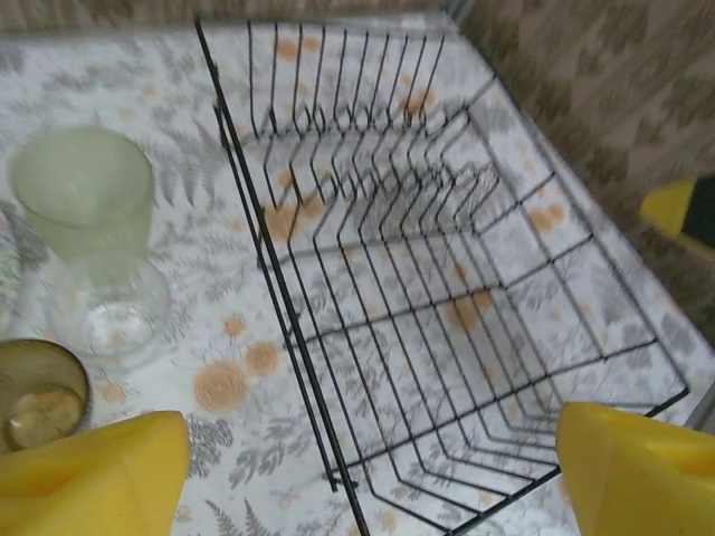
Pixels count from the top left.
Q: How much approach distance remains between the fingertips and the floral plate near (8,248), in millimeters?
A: Approximately 229 millimeters.
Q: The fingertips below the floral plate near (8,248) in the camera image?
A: Yes.
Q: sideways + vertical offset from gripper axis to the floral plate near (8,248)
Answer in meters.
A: Left 0.269 meters, down 0.056 meters.
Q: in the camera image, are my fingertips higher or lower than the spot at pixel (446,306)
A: Lower.
